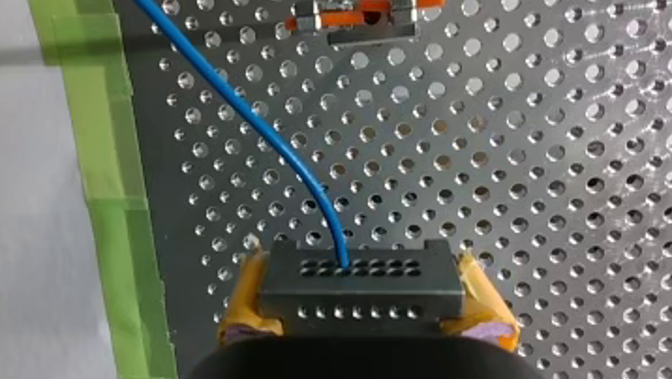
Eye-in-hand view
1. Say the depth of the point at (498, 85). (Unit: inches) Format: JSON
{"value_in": 11.8}
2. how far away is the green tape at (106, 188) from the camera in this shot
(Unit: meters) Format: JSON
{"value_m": 0.353}
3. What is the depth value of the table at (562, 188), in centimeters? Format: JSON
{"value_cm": 31.2}
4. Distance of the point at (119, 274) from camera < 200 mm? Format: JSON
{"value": false}
